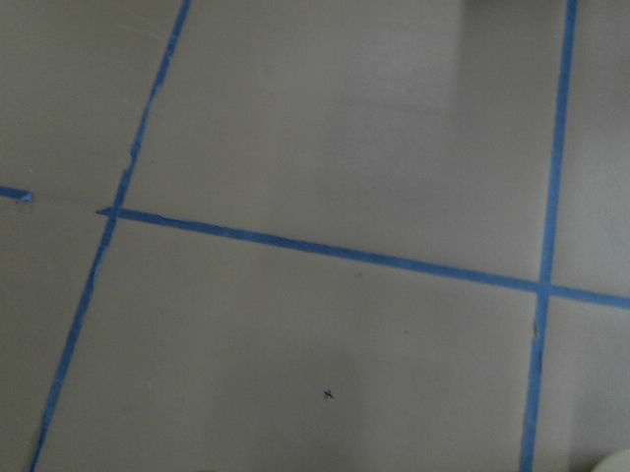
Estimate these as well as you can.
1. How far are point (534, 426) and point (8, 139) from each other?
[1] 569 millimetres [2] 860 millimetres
1
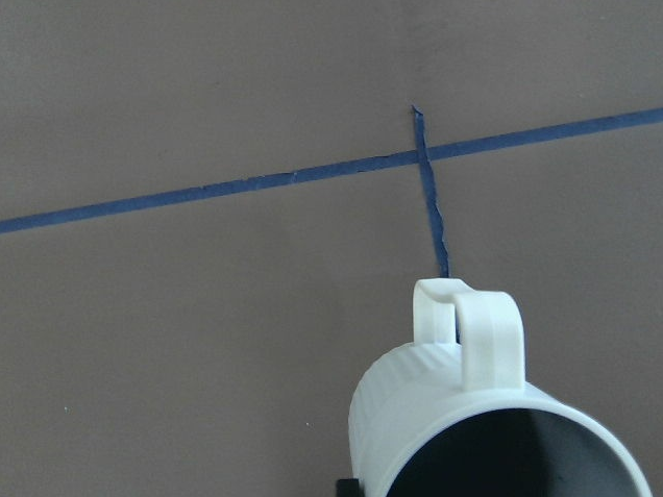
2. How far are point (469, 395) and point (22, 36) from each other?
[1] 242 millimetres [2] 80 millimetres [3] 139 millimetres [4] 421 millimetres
4
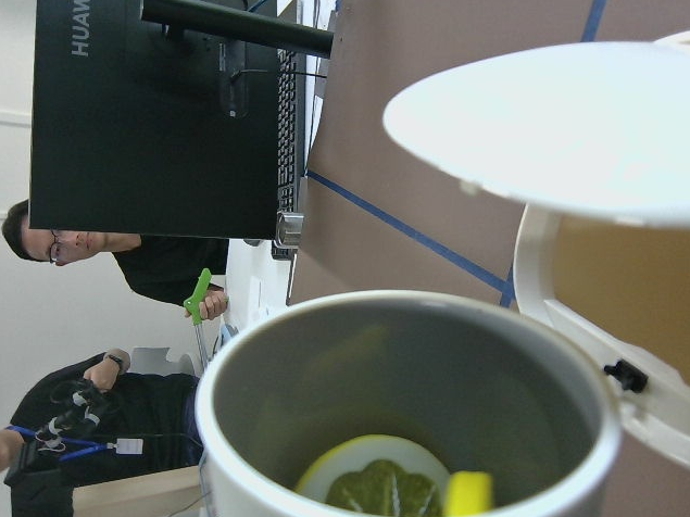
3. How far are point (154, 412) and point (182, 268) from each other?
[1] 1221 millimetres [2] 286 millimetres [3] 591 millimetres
3
